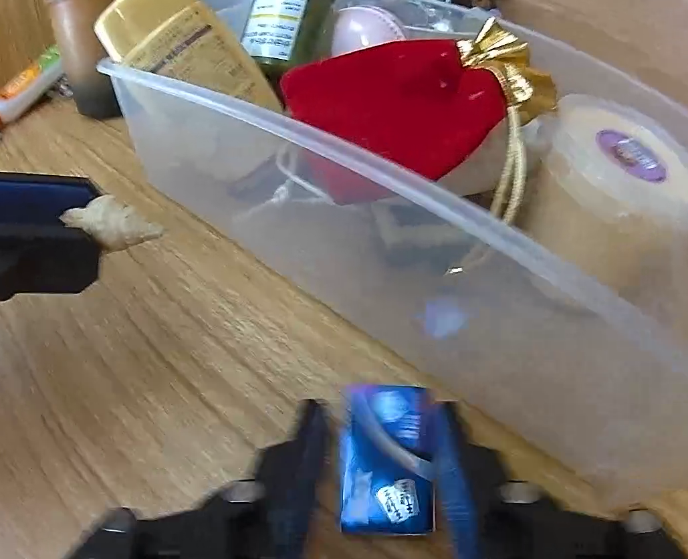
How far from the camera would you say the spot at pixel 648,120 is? approximately 12.3 centimetres
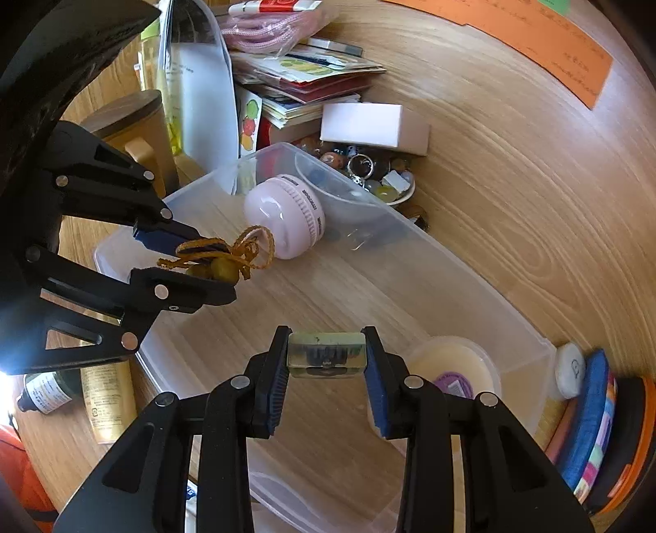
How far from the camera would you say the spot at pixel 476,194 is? approximately 19.9 centimetres
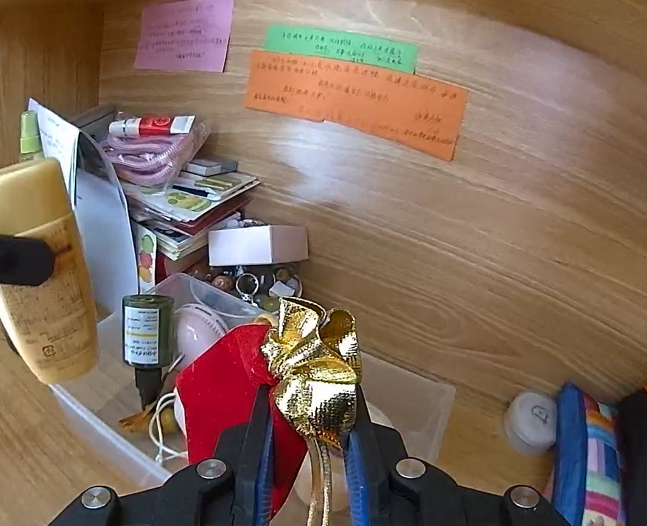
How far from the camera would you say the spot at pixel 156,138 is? approximately 33.2 centimetres
